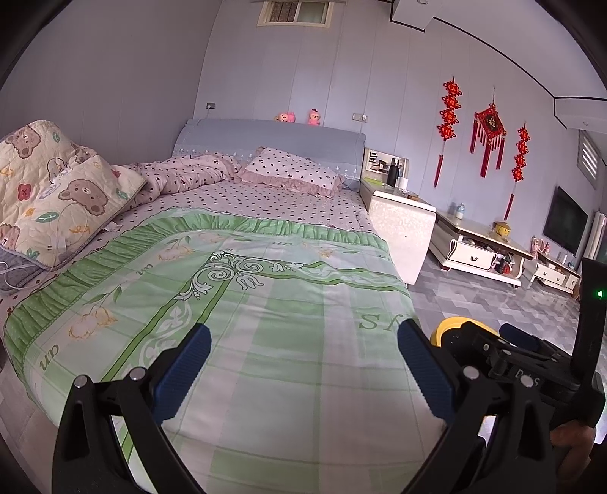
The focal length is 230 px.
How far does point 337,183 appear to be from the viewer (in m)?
1.821

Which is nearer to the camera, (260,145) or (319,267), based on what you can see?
(319,267)

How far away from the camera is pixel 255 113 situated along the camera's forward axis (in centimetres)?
220.1

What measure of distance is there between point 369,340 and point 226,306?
0.293m

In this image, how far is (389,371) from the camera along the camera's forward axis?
0.345 meters

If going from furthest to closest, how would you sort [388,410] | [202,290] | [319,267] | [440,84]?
[440,84] → [319,267] → [202,290] → [388,410]

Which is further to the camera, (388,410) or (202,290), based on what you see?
(202,290)

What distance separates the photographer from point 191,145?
2071 millimetres

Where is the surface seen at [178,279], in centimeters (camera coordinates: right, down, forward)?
(-30.4, 4.9, 51.1)

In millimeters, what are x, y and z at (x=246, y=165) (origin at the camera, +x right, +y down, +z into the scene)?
(-476, -779, 1800)

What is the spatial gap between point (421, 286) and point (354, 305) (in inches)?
54.09

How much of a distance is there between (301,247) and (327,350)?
1.435 ft

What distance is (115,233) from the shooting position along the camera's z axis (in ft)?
2.103

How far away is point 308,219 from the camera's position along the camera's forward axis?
1.100 meters

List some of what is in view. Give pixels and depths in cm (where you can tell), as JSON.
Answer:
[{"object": "bear-print quilt", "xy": [57, 190]}, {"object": "green bedspread", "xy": [243, 304], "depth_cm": 47.2}, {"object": "red hanging ornament", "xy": [489, 125]}, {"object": "yellow-rimmed bin", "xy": [444, 331], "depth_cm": 43.5}]

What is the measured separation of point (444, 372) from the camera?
66 millimetres

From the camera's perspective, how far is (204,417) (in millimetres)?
233

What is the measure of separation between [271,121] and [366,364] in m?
2.412
